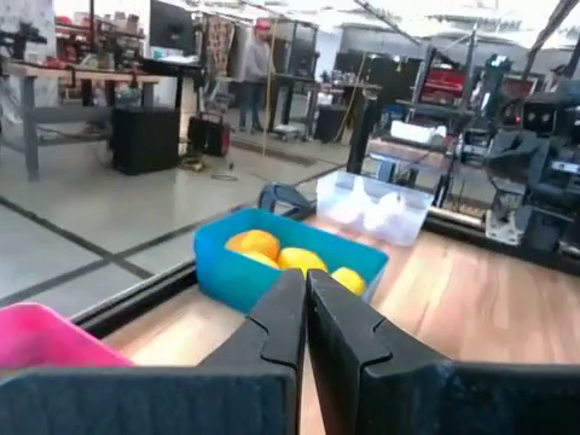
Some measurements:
(1) Compute the depth of the point at x=61, y=295 in camera coordinates. (Unit: metres) Answer in a sentence.
Solution: It's about 1.74 m away.
(2) What's the straight distance from the point at x=196, y=91 over to the point at x=23, y=50? (Unit: metres) Tell me briefly.
Solution: About 1.88 m, straight-line.
(3) Relative to the camera, is the point at x=196, y=91 farther off than the point at x=116, y=328?
Solution: yes
